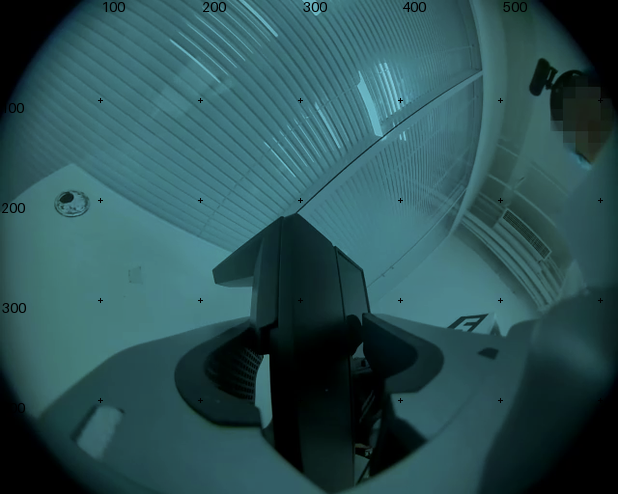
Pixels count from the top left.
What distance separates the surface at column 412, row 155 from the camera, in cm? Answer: 45.4
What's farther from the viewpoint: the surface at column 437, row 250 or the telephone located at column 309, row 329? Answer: surface at column 437, row 250
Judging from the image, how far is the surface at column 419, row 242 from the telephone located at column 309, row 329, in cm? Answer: 147.8
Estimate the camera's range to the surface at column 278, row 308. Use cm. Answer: 8.5
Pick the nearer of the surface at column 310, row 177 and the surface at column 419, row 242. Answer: surface at column 310, row 177
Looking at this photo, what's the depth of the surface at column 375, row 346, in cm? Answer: 9.0
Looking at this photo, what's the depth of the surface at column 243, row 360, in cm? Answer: 7.3
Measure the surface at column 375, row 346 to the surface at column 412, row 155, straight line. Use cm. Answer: 67.5
